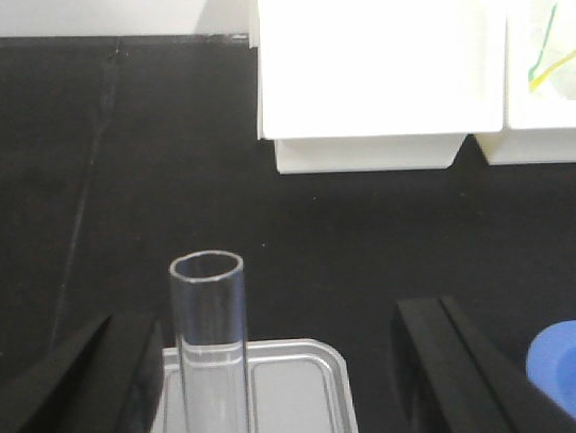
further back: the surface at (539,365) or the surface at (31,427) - The surface at (539,365)
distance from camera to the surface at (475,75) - 347 mm
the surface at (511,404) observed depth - 77 mm
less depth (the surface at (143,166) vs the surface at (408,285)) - The surface at (408,285)
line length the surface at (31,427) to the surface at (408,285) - 285 mm
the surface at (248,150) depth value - 413 mm
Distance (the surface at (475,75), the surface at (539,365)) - 185 mm
